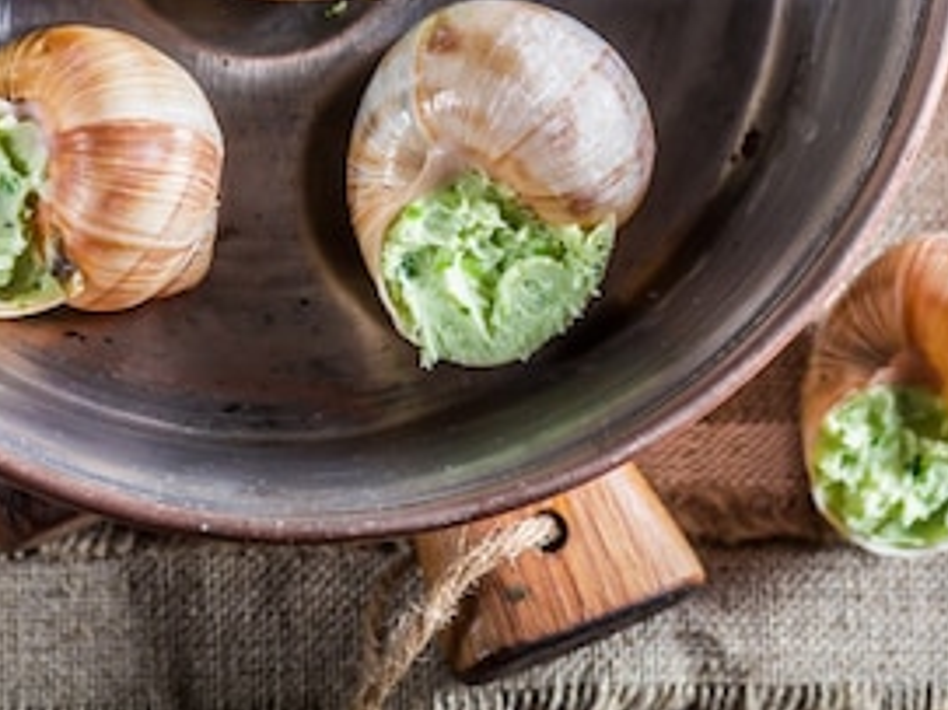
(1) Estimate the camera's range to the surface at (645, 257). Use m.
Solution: 0.440 m
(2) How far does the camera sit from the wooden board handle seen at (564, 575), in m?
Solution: 0.422 m
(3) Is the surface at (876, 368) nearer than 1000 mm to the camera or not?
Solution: Yep
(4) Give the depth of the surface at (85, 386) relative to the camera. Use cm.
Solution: 42.6 cm
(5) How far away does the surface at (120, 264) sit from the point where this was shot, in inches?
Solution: 16.3 in
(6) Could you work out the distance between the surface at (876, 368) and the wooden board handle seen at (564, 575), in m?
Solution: 0.048 m
